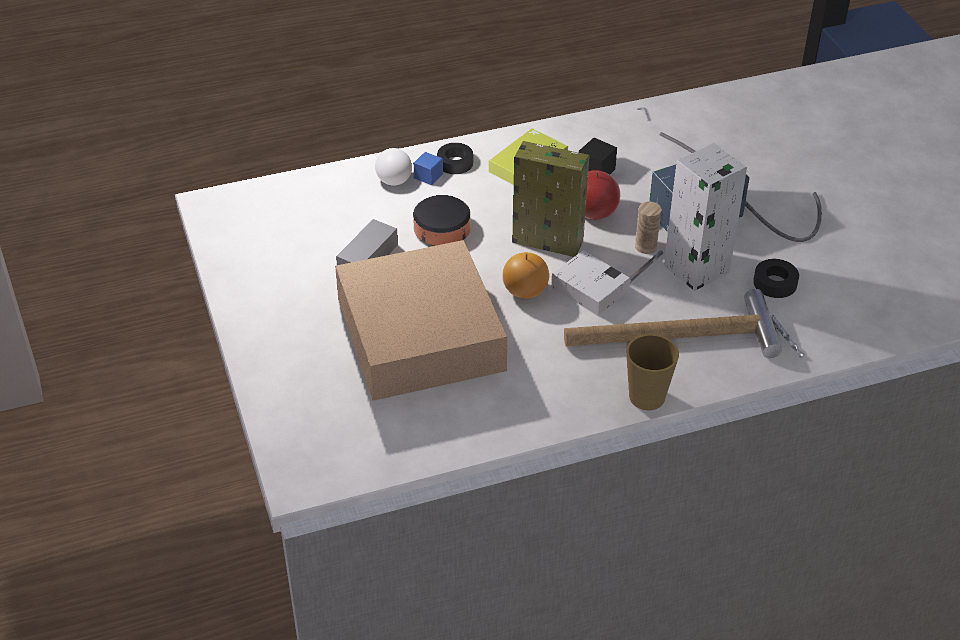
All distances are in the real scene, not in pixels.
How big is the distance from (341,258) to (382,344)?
0.720ft

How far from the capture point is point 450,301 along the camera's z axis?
1.971m

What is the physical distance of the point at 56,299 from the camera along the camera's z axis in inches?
128.14

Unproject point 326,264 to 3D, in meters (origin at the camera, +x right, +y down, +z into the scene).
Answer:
(-0.223, -0.081, 2.121)

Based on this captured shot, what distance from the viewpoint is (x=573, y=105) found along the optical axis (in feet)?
12.396

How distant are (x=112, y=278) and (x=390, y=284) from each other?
1.490m

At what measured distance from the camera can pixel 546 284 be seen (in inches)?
80.75

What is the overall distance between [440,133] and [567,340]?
1791mm

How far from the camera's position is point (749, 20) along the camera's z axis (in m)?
4.064

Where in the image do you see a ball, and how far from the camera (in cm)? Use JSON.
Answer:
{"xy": [393, 166], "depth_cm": 220.9}

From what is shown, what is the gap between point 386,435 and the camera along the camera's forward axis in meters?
1.888

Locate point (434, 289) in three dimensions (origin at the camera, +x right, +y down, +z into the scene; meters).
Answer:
(-0.062, -0.041, 1.987)

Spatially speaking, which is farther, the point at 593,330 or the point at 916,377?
the point at 593,330

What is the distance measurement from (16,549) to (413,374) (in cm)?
121.5

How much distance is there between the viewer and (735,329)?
2.005 meters

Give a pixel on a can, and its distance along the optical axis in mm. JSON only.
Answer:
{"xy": [441, 220], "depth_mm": 2138}

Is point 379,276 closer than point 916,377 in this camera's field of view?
No

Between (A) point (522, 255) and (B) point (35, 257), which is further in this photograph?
(B) point (35, 257)

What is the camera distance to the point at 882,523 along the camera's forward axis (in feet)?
6.228
